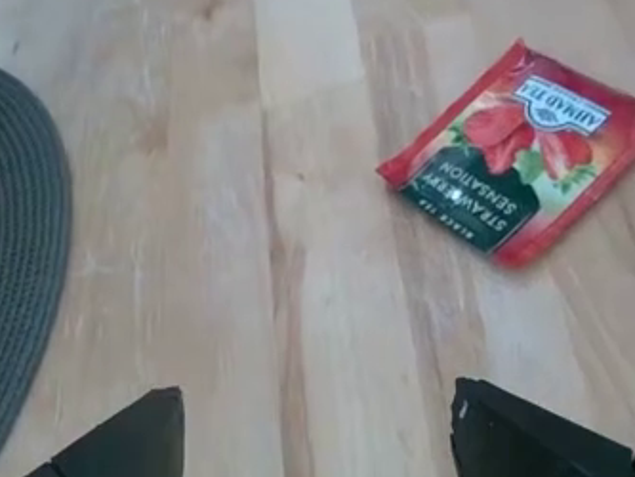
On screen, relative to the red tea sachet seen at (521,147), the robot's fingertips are lower.
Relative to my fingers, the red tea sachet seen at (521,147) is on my right.
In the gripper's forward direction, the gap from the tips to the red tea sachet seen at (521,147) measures 12.3 centimeters.
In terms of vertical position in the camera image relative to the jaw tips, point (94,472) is further down.
